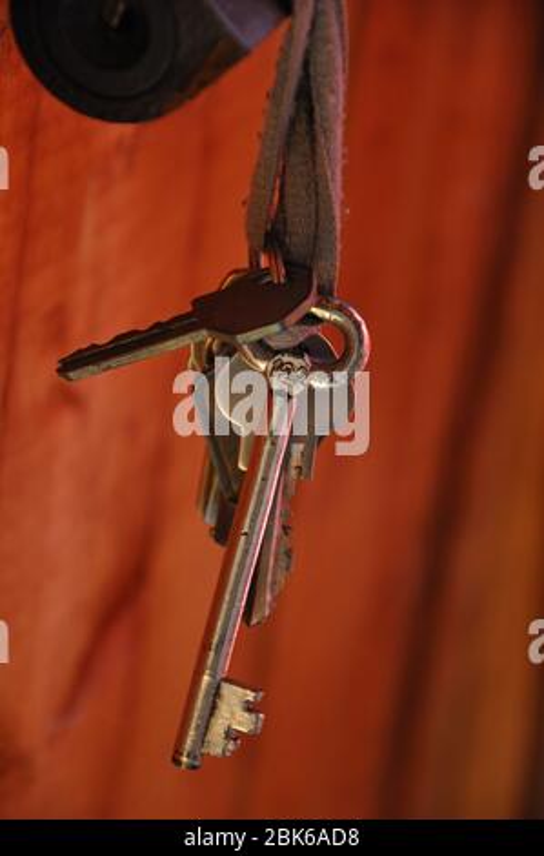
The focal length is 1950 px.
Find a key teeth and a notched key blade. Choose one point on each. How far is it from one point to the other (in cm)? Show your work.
Key teeth: at (231, 718), depth ≈ 35.2 cm
Notched key blade: at (130, 348), depth ≈ 34.8 cm
Difference in the image plane ≈ 6.9 cm
Depth difference = 35.2 - 34.8 = 0.4 cm
Distance = √(difference in the image plane² + depth difference²) = √(6.9² + 0.4²) = 6.9 cm
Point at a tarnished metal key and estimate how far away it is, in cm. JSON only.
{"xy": [224, 621], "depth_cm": 35.2}
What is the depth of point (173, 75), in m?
0.323
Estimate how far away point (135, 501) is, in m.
0.465
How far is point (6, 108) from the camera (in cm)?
39.8
